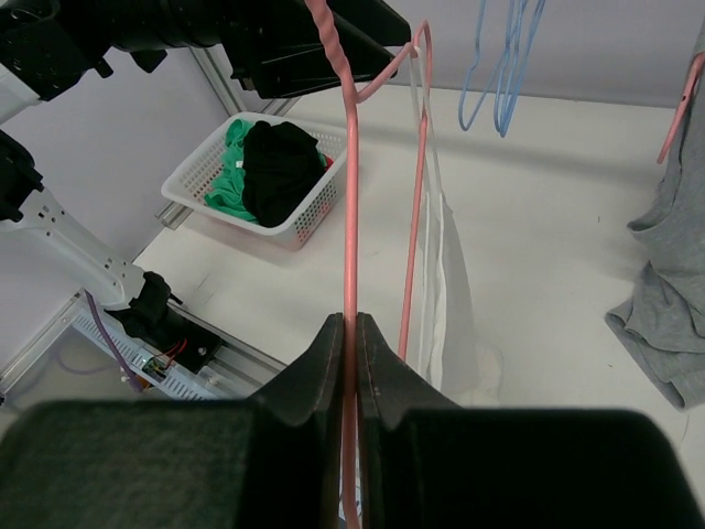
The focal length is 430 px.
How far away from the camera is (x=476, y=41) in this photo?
2.816 feet

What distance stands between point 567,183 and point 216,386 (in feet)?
2.188

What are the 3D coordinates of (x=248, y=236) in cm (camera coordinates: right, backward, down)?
(-21.1, -86.1, -6.8)

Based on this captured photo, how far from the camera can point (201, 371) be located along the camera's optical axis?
69.5 centimetres

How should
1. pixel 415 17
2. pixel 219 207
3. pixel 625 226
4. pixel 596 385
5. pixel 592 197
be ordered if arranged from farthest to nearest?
pixel 415 17, pixel 219 207, pixel 592 197, pixel 625 226, pixel 596 385

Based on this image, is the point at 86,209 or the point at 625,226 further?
the point at 86,209

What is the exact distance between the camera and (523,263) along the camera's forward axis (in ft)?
2.154

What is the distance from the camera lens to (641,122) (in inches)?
29.77

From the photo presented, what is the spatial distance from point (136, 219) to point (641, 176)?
3.250 ft

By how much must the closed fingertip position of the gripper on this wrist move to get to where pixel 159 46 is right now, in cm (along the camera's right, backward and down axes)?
(-13.6, -15.0, -17.5)

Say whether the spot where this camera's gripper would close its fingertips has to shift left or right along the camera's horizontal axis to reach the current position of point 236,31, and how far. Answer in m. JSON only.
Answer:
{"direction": "left", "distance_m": 0.068}

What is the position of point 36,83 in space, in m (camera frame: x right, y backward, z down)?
(-0.244, -0.328, -0.144)

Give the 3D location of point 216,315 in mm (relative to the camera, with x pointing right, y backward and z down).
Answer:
(-245, -765, 81)

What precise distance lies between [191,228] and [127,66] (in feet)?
1.103

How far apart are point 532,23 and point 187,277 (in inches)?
31.56

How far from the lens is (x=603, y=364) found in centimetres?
54.2

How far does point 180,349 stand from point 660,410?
0.685 metres

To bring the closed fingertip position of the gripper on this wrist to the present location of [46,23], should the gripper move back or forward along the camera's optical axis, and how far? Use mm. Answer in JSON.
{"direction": "forward", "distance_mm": 131}

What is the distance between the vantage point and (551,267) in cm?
64.1

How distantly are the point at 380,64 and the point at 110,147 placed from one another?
31.45 inches

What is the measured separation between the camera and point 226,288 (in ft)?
2.614

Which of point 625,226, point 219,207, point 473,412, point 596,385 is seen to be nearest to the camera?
point 473,412

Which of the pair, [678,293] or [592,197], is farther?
[592,197]

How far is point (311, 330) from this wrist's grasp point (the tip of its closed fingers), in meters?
0.554

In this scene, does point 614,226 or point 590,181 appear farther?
point 590,181

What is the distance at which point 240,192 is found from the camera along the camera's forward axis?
78.4cm

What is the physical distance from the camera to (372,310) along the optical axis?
0.682 meters
